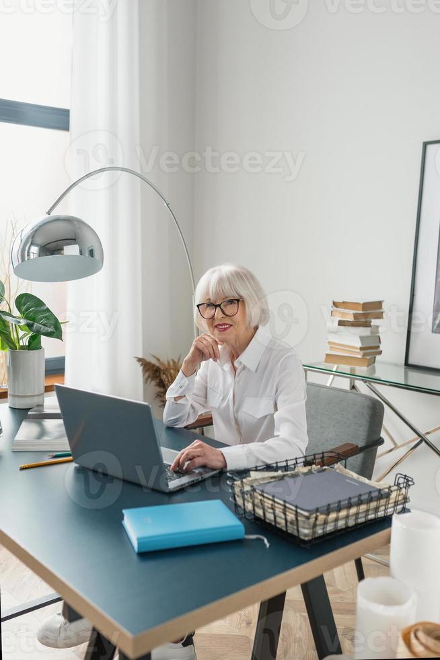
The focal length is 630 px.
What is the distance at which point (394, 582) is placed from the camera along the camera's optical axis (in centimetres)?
97

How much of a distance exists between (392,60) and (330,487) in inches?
86.5

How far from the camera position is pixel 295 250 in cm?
328

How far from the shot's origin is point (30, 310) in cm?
221

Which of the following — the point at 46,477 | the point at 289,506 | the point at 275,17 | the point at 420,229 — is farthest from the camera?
the point at 275,17

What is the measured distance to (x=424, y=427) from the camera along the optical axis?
2.78 m

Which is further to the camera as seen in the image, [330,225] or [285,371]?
[330,225]

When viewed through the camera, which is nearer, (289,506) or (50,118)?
(289,506)

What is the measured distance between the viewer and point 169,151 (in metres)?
3.68

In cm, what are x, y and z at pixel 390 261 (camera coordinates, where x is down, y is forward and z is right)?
(-31, 285, 77)

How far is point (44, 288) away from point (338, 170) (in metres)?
1.67

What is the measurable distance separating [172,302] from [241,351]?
1.81 meters

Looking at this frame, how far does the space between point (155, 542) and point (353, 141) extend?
2.37 m

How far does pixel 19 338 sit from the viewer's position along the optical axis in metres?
2.26

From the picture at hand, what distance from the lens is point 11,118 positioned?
3.27 metres

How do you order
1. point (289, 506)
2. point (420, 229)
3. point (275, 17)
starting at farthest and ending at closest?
1. point (275, 17)
2. point (420, 229)
3. point (289, 506)

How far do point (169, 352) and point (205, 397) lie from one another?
1607 mm

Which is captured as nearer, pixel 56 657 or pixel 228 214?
pixel 56 657

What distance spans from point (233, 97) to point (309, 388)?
1957 mm

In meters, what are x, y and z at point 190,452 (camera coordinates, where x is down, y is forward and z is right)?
(0.29, 1.51, -0.07)

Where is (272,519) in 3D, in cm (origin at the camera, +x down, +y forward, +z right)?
(35, 117, 10)

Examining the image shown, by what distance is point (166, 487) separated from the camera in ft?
4.49

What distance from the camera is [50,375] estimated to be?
3527 mm
